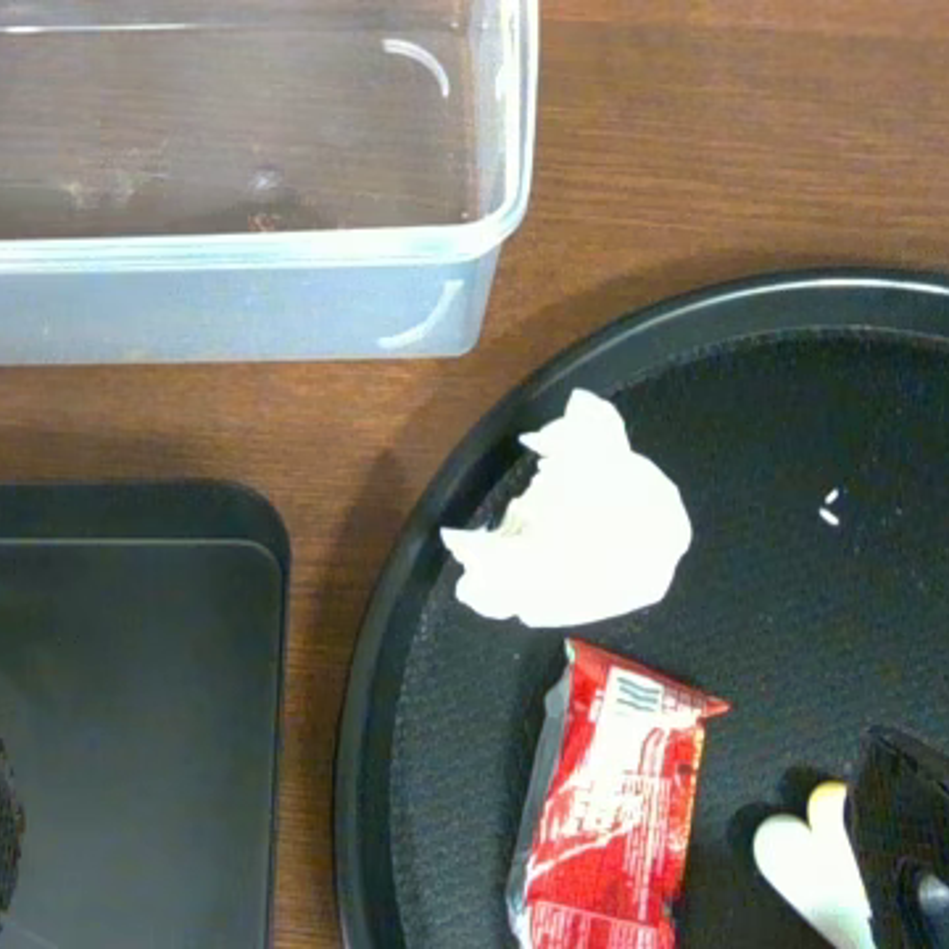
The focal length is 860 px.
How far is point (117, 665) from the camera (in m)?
0.290
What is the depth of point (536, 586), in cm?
26.2
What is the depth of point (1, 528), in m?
0.303
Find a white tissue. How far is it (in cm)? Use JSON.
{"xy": [575, 562], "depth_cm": 26.0}
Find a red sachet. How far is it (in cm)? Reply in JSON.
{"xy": [610, 800], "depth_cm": 26.2}
